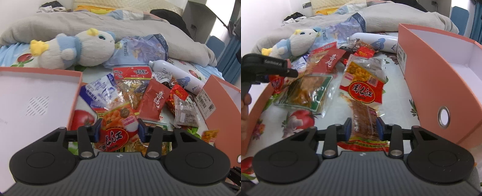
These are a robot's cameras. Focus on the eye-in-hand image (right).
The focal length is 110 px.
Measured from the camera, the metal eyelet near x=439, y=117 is 11.2 centimeters away.
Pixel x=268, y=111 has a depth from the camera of 21.2 centimeters.
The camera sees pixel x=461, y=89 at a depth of 7.2 centimeters.
